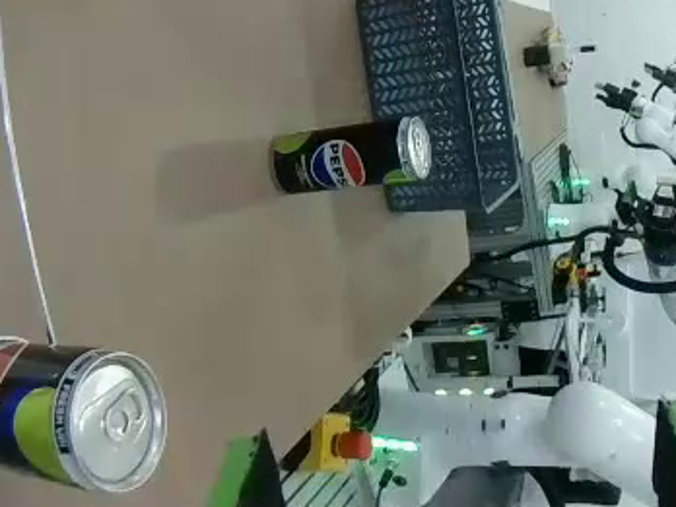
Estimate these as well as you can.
> Looking at this photo, would you say the standing can seen at <354, 156> is nearer to the camera than the spot at <494, 358>? Return a boolean.
true
> Which sits closer to the camera, the spot at <304, 43> or the spot at <245, 434>, in this frame? Answer in a sentence.
The spot at <245, 434> is nearer the lens.
> From this vantage point, how far off is the spot at <649, 216>, in mm? No need to be exact. Answer in a sentence.
It's roughly 1067 mm from the lens.
